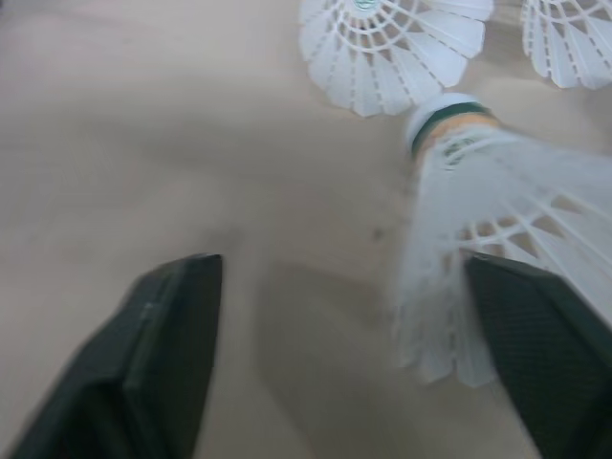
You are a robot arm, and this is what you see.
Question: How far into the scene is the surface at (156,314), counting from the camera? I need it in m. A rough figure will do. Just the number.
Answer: 0.06

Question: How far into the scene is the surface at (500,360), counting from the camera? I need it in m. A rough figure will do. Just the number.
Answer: 0.08

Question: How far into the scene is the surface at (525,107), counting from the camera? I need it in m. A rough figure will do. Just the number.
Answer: 0.15

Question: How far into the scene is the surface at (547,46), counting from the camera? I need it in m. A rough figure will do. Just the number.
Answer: 0.15

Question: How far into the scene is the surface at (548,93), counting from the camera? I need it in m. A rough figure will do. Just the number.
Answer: 0.15

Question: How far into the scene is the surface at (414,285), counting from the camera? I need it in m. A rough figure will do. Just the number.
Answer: 0.10

